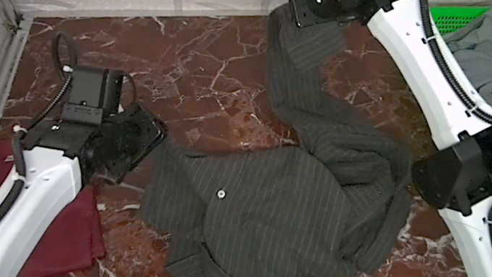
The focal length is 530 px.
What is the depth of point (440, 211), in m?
0.674
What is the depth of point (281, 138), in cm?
103.9
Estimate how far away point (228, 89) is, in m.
1.115
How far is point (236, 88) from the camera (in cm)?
111.4
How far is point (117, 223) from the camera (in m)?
0.931
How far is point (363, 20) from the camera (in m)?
0.683
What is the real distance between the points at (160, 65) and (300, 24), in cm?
43.7
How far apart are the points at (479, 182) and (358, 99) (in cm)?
45.4
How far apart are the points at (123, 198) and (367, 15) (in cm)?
56.1
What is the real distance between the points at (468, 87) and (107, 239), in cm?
63.6
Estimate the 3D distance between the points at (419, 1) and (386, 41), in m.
0.062
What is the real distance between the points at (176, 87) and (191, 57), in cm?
8.9
